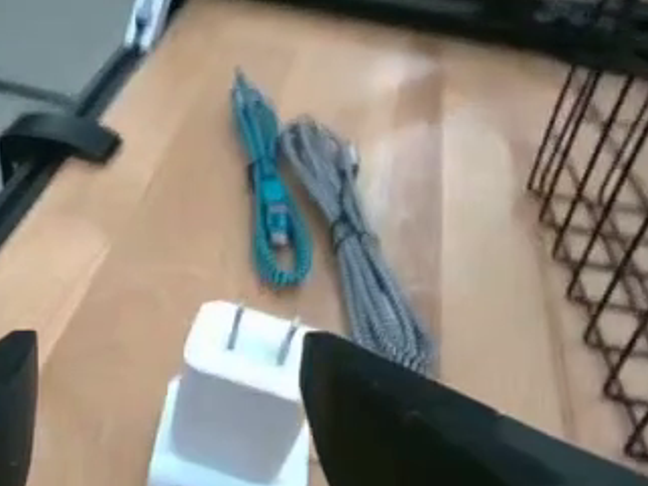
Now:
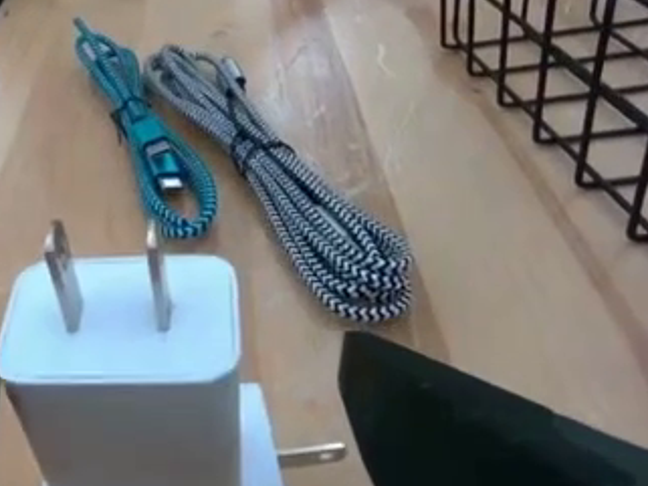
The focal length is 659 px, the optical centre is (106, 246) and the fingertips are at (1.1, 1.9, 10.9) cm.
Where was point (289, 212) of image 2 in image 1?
[361, 292]
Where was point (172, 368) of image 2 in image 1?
[277, 387]
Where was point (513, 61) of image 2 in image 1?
[576, 221]
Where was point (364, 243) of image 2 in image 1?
[408, 334]
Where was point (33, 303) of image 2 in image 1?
[211, 327]
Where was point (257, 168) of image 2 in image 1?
[347, 250]
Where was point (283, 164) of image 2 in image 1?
[368, 253]
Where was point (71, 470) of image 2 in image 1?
[193, 424]
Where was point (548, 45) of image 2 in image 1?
[605, 215]
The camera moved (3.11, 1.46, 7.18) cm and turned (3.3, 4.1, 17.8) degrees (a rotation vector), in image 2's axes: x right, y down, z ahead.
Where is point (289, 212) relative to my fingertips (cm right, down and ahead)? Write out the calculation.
Match in image 1: (361, 292)
Lens distortion: small
With the camera's turn undone = (361, 292) rotated by (-3.3, -4.1, -17.8) degrees = (317, 257)
Shift in y = 257 - 212 = 45 px
Pixels from centre = 257 - 246 = 11 px
Depth = (focal length * move down - pixels from centre * move ahead) / shift = (659 * 1.46 - 11 * 7.18) / 45 = (962.14 - 78.98) / 45 = 883.16 / 45 = 19.6 cm
Right of the camera = (x - centre x) * depth / focal length = (289 - 106) * 19.6 / 659 = 5.4 cm
Down from the camera = (y - centre y) * depth / focal length = (212 - 246) * 19.6 / 659 = -1.0 cm
From the fingertips = (right, down, depth) - fingertips = (5.4, -1.0, 19.6) - (1.1, 1.9, 10.9) = (4.3, -2.9, 8.7) cm
Between the fingers? no
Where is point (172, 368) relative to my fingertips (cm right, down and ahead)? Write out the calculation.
Match in image 1: (277, 387)
Lens distortion: small
With the camera's turn undone = (277, 387) rotated by (-3.3, -4.1, -17.8) degrees = (270, 372)
Shift in x = 270 - 172 = 98 px
Pixels from centre = 270 - 106 = 164 px
Depth = (focal length * move right - pixels from centre * move ahead) / shift = (659 * 3.11 - 164 * 7.18) / 98 = (2049.49 - 1177.52) / 98 = 871.97 / 98 = 8.9 cm
Right of the camera = (x - centre x) * depth / focal length = (172 - 106) * 8.9 / 659 = 0.9 cm
Down from the camera = (y - centre y) * depth / focal length = (368 - 246) * 8.9 / 659 = 1.6 cm
From the fingertips = (right, down, depth) - fingertips = (0.9, 1.6, 8.9) - (1.1, 1.9, 10.9) = (-0.2, -0.3, -2.0) cm
Between the fingers? yes
